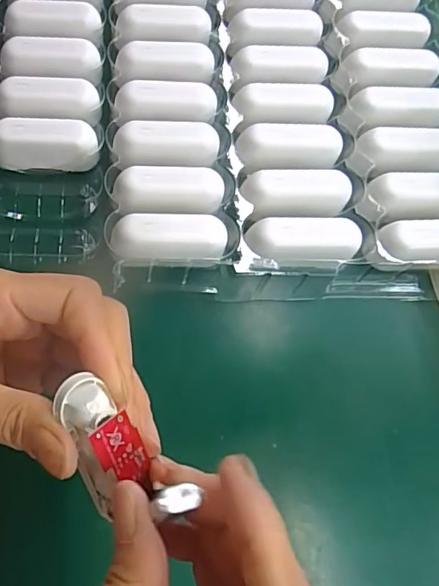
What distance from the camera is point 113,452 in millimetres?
173

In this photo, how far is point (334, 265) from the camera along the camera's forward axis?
0.959ft

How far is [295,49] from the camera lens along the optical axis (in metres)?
0.327

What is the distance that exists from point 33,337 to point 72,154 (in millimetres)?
126

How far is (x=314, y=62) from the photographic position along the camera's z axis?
0.329 metres

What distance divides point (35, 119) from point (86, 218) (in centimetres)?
6.5

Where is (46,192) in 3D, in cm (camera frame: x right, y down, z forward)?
(-10.6, -6.1, 28.9)

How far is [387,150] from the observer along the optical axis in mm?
319

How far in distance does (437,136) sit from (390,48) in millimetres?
72

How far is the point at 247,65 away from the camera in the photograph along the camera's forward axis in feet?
1.050

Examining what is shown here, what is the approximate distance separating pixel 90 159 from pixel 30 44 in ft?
0.284

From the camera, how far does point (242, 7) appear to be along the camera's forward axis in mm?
329

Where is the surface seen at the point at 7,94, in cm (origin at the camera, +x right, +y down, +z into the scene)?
(-12.7, -11.9, 27.5)

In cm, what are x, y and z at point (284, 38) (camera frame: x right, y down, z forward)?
(4.0, -16.7, 32.8)

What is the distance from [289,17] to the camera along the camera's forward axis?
33.4cm

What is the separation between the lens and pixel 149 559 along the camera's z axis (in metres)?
0.155

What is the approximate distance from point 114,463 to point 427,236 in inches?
8.52
